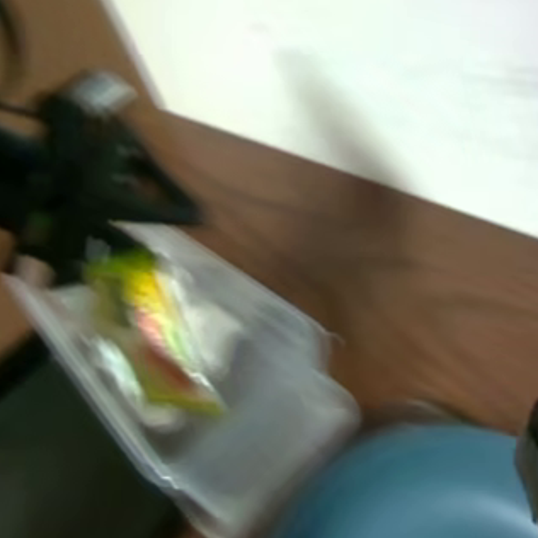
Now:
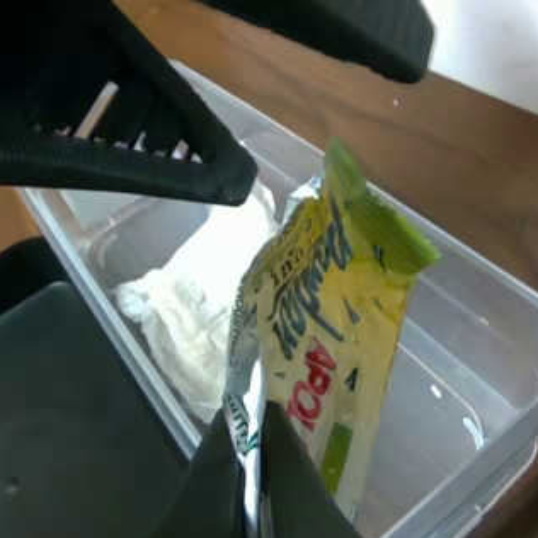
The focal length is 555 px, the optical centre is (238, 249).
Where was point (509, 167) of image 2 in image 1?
[356, 225]
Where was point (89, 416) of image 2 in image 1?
[78, 440]
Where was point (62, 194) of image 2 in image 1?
[49, 294]
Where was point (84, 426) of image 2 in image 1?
[75, 447]
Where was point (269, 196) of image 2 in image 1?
[181, 274]
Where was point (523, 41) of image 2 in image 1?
[351, 137]
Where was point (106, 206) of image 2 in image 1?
[83, 298]
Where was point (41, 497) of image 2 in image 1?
[49, 497]
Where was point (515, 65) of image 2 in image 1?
[354, 152]
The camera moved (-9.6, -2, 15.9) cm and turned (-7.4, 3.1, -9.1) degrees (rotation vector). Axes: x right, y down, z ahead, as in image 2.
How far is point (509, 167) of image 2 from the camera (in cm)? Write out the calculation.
In image 1: (356, 225)
Lens distortion: small
With the camera's turn undone = (356, 225) rotated by (7.4, -3.1, 9.1) degrees = (334, 170)
Disparity in x = 334 − 509 = -175 px
Pixels from centre = 334 − 238 = 96 px
Depth = (focal length × move right − pixels from centre × move ahead) ÷ disparity = (555 × (-9.6) − 96 × 15.9) ÷ (-175) = (-5328 − 1526.4) ÷ (-175) = -6854.4 ÷ (-175) = 39.2 cm
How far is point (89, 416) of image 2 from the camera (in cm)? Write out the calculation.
In image 1: (78, 440)
Lens distortion: small
With the camera's turn undone = (78, 440) rotated by (7.4, -3.1, 9.1) degrees = (28, 337)
Disparity in y = 337 − 416 = -79 px
Pixels from centre = 337 − 249 = 88 px
Depth = (focal length × move down − pixels from centre × move ahead) ÷ disparity = (555 × (-2) − 88 × 15.9) ÷ (-79) = (-1110 − 1399.2) ÷ (-79) = -2509.2 ÷ (-79) = 31.8 cm
